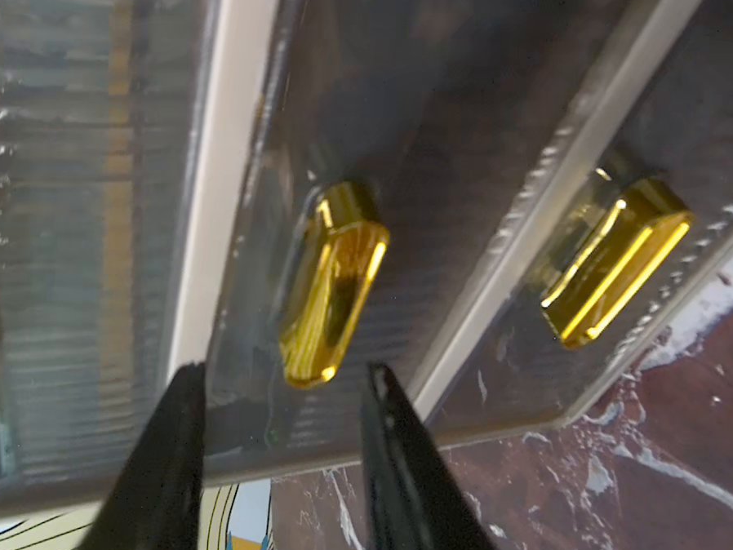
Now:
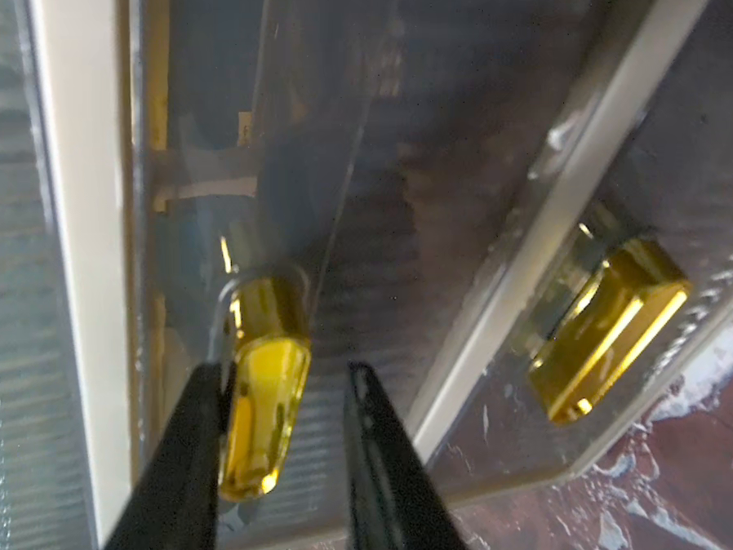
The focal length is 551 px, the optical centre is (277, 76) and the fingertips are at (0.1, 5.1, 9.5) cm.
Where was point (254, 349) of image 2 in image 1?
[339, 235]
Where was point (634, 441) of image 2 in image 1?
[623, 390]
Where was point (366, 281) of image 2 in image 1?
[427, 197]
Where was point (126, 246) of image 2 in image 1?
[250, 142]
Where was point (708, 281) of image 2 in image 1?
[701, 230]
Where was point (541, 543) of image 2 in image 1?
[531, 492]
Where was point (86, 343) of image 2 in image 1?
[199, 231]
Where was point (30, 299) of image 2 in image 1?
[154, 191]
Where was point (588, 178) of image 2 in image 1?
[612, 121]
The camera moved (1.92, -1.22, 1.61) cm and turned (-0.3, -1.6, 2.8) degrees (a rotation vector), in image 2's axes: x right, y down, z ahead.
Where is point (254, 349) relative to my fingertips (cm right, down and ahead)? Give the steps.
Match in image 1: (339, 235)
Lens distortion: small
Without the rotation = (339, 235) rotated by (0.3, 1.6, -2.8) degrees = (362, 229)
Disparity in y = 229 - 349 = -120 px
Pixels from centre = 229 - 76 = 153 px
Depth = (focal length × move down - pixels from centre × move ahead) / disparity = (551 × (-1.22) - 153 × 1.61) / (-120) = (-672.22 - 246.33) / (-120) = -918.55 / (-120) = 7.7 cm
Right of the camera ≈ -0.3 cm
Down from the camera ≈ 3.5 cm
Offset = (right, down, depth) - fingertips = (-0.3, 3.5, 7.7) - (0.1, 5.1, 9.5) = (-0.4, -1.6, -1.8) cm
Would the fingertips close on that exact spot? no
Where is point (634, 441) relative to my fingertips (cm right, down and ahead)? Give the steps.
Match in image 1: (623, 390)
Lens distortion: small
Without the rotation = (623, 390) rotated by (0.3, 1.6, -2.8) degrees = (659, 374)
Disparity in y = 374 - 441 = -67 px
Pixels from centre = 374 - 76 = 298 px
Depth = (focal length × move down - pixels from centre × move ahead) / disparity = (551 × (-1.22) - 298 × 1.61) / (-67) = (-672.22 - 479.78) / (-67) = -1152 / (-67) = 17.2 cm
Right of the camera ≈ 11.2 cm
Down from the camera ≈ 10.7 cm
Offset = (right, down, depth) - fingertips = (11.2, 10.7, 17.2) - (0.1, 5.1, 9.5) = (11.1, 5.6, 7.7) cm
Would the fingertips close on that exact spot? no
